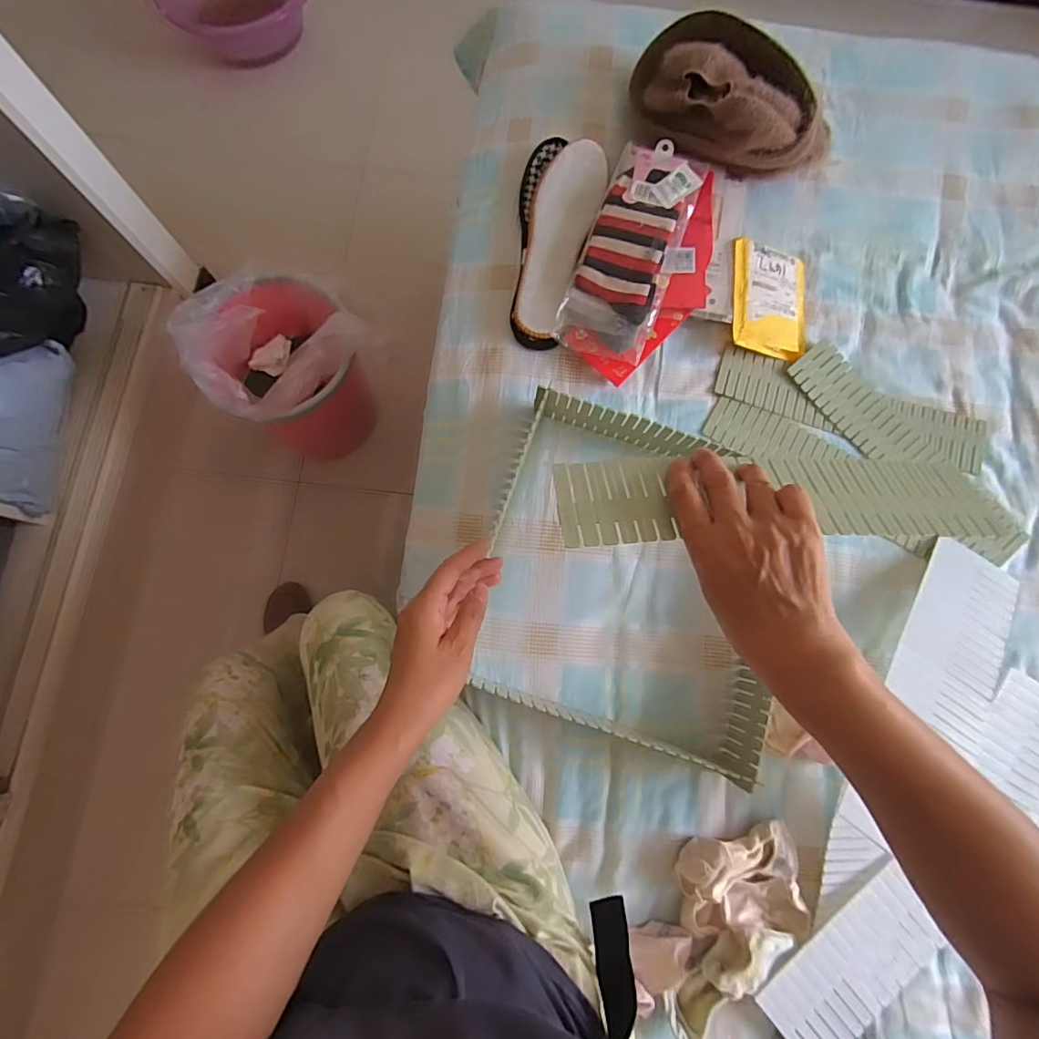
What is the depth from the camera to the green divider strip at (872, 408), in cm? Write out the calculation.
Edges: (786, 371), (981, 468)
Physical size across the view: about 25.7 cm
Size in the image = sqrt((981 - 786)^2 + (468 - 371)^2) = 218 px
Focal length: about 510 px
Distance from the camera = focal length * physical size / size in the image = 510 * 25.7 / 218 = 60.1 cm
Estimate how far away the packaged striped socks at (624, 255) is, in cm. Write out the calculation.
Edges: (670, 142), (582, 354)
Physical size across the view: about 25.9 cm
Size in the image = sqrt((670 - 582)^2 + (354 - 142)^2) = 230 px
Distance from the camera = focal length * physical size / size in the image = 510 * 25.9 / 230 = 57.4 cm
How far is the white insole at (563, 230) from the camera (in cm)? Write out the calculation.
Edges: (583, 138), (517, 341)
Physical size across the view: about 25.0 cm
Size in the image = sqrt((583 - 517)^2 + (341 - 138)^2) = 213 px
Distance from the camera = focal length * physical size / size in the image = 510 * 25.0 / 213 = 59.9 cm
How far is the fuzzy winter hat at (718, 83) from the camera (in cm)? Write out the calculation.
Edges: (665, 27), (816, 163)
Physical size across the view: about 24.0 cm
Size in the image = sqrt((816 - 665)^2 + (163 - 27)^2) = 203 px
Distance from the camera = focal length * physical size / size in the image = 510 * 24.0 / 203 = 60.3 cm
